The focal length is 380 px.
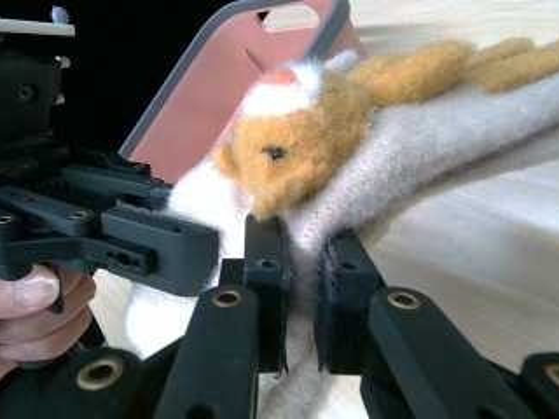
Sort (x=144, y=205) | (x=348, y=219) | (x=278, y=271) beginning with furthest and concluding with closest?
(x=144, y=205) > (x=348, y=219) > (x=278, y=271)

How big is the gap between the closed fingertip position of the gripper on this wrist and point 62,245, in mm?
73

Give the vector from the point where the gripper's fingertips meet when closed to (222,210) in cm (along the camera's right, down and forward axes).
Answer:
(-1.8, -0.6, 0.0)

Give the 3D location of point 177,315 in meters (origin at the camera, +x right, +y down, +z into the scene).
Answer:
(-0.038, 0.039, 0.139)

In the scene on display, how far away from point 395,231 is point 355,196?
0.595 feet

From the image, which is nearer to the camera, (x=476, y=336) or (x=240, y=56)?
(x=476, y=336)

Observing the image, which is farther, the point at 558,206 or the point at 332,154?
the point at 558,206

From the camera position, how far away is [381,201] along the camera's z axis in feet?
0.312

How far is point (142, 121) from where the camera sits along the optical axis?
39.3 centimetres

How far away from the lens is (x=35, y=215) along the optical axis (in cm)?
12.7

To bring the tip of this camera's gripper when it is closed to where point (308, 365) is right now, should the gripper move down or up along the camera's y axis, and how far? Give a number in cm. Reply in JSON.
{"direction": "down", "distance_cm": 3.0}

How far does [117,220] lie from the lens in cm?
12.3

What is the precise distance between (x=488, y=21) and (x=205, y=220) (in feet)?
0.970

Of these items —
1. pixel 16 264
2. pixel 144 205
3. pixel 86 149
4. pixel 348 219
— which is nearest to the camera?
pixel 348 219

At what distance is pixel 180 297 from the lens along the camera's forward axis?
0.137 metres

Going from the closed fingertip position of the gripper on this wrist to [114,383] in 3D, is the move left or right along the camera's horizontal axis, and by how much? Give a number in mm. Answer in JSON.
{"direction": "left", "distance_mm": 23}

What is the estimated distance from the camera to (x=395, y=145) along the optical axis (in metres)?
0.092

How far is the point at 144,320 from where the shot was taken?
148 mm

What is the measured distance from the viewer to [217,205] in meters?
0.114

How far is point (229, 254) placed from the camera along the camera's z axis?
0.403 ft

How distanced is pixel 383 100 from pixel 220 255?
0.068 metres

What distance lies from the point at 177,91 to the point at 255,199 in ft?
1.109

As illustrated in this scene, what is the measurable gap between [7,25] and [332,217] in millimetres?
178

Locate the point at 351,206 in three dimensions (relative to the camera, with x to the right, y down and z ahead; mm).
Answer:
(17, -1, 93)

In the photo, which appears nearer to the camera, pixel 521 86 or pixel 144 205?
pixel 521 86

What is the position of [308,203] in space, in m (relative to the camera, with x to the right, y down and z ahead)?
(0.007, -0.002, 0.096)

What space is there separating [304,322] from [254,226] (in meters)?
0.026
